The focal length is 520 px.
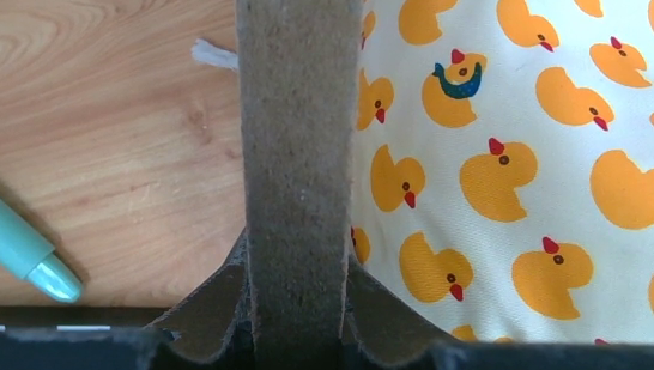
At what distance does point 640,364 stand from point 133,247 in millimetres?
385

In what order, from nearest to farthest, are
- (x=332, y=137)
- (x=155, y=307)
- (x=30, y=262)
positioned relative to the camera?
(x=332, y=137), (x=30, y=262), (x=155, y=307)

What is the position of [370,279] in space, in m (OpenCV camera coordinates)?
(0.008, 0.018, 0.101)

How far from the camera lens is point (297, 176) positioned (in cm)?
6.9

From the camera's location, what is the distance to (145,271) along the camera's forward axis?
0.39 metres

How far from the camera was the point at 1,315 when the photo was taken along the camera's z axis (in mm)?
356

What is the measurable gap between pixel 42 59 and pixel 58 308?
18.2 cm

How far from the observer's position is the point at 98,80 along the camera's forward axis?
1.193 feet

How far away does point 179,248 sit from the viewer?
385 millimetres

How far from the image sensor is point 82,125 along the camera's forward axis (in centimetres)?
36.6

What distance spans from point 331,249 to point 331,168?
1.4cm

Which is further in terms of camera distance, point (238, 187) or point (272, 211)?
point (238, 187)

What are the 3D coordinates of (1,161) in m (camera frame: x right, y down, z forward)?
(-0.237, -0.017, 0.364)

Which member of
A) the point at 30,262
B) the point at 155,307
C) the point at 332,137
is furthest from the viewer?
the point at 155,307

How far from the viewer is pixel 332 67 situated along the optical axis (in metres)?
0.06

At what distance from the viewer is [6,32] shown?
353 mm

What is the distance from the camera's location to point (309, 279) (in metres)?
0.08

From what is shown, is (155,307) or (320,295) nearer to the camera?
(320,295)

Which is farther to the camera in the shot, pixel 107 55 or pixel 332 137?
pixel 107 55

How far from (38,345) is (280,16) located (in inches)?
1.67

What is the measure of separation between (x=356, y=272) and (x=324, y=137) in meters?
0.05

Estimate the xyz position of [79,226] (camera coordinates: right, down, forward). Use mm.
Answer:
(-184, 31, 375)

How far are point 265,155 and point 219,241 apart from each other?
33.1cm
